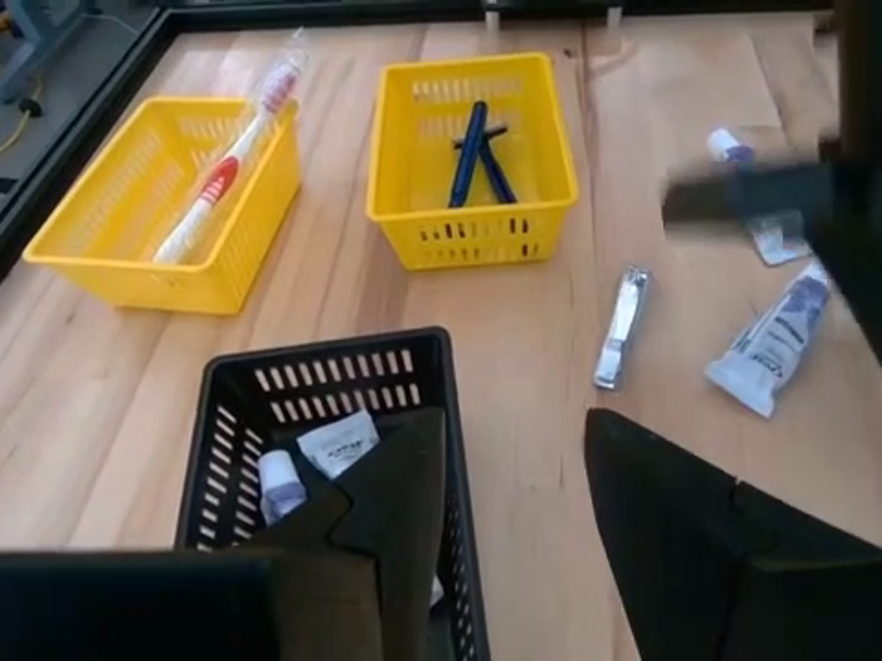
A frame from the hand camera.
Q1. Relative to the white cap at (723, 140), is the gripper on the right or the left in this photo?
Options: right | left
A1. left

Q2. The gripper won't move. Which way, right or left in this image, does the black basket at (282, 392) have to travel to get in line with it?
Options: left | right
A2. right

Q3. Approaching the white cap at (723, 140): gripper up or down in frame?
Options: up | down
A3. up

Q4. Suppose the gripper extends 10 cm forward. Do the fingertips end up beyond the point level with the black basket at (282, 392)?
Options: No | Yes
A4. No

